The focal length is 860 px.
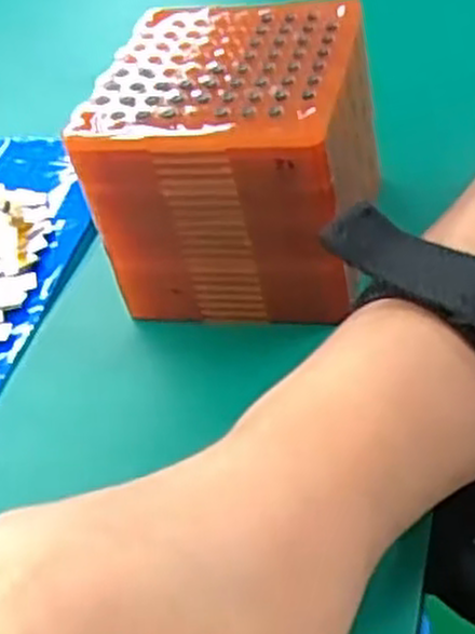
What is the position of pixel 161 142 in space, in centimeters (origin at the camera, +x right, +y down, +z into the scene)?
(-2.3, -5.3, 25.9)

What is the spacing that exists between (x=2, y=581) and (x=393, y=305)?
11.1 cm

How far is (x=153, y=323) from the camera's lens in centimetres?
31.6

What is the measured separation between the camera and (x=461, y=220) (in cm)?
23.4

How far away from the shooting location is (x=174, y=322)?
31.3 cm

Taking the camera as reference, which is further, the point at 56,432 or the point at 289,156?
the point at 56,432

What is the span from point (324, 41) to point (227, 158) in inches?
2.40

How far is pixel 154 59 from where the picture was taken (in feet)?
0.958

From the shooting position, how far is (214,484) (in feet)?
0.568

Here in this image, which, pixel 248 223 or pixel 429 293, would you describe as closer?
pixel 429 293

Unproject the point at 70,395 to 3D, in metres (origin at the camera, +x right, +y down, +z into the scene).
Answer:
(-0.056, 0.026, 0.301)

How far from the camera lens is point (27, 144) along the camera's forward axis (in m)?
0.412

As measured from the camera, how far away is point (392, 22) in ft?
2.049

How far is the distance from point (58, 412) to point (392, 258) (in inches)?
5.32

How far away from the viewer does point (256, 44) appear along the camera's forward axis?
0.287 metres

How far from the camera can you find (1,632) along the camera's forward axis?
5.57 inches

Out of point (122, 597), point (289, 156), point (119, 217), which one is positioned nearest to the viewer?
point (122, 597)

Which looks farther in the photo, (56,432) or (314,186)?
(56,432)

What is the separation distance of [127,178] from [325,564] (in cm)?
14.5

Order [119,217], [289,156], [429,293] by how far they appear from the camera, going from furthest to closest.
[119,217] → [289,156] → [429,293]

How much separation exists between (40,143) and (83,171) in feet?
0.484

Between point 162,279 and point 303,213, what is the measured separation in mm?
63

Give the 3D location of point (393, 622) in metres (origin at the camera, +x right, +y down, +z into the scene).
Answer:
(0.038, 0.074, 0.214)
